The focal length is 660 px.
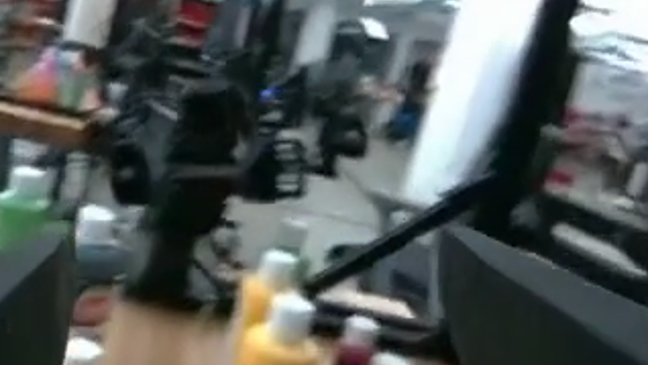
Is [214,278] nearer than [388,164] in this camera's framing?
Yes

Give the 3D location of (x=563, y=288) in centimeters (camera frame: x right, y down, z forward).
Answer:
(2.9, 1.3, 8.9)

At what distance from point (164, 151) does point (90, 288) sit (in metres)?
0.155

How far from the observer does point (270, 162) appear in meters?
0.622

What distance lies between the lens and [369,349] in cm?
63.0

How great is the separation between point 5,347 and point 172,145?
552 millimetres

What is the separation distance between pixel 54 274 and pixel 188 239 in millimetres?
644

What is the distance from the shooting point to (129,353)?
0.585 metres

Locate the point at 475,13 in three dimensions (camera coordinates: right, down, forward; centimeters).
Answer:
(79.3, -91.3, 371.2)

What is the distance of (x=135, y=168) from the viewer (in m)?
0.621

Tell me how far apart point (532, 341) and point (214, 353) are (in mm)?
584

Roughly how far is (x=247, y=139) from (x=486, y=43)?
3.217m

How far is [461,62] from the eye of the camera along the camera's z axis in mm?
3734

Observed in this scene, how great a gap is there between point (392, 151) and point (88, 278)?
3.934 meters

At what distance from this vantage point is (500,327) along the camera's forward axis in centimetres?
9.4

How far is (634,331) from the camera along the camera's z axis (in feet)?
0.255

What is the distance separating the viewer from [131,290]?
0.707 meters

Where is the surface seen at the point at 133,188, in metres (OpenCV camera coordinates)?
(-0.187, 0.006, 0.627)

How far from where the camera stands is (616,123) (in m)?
4.129
